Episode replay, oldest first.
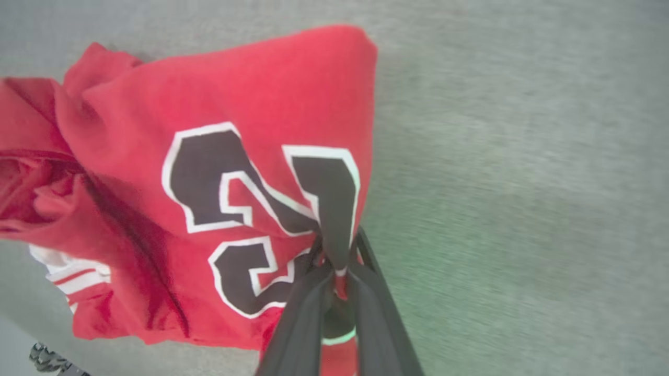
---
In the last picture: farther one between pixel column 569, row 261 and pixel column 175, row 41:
Pixel column 175, row 41
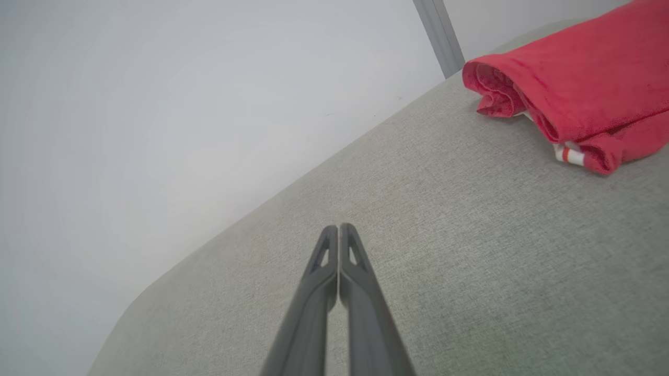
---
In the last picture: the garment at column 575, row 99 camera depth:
7.0 in
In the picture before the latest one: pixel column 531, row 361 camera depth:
5.2 in
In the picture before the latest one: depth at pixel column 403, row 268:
5.6 in
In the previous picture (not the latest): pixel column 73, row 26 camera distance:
7.4 in
